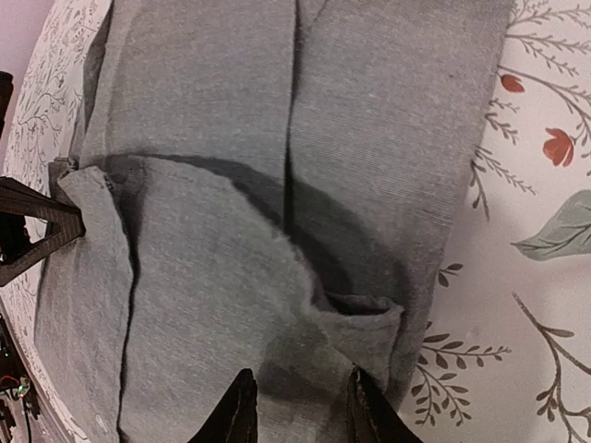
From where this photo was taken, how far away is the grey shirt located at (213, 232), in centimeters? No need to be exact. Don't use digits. twelve centimetres
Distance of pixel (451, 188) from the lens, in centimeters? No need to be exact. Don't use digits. eight centimetres
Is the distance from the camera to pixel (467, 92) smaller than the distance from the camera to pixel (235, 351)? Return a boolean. true
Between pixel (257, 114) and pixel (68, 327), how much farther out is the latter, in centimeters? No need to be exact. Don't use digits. six centimetres
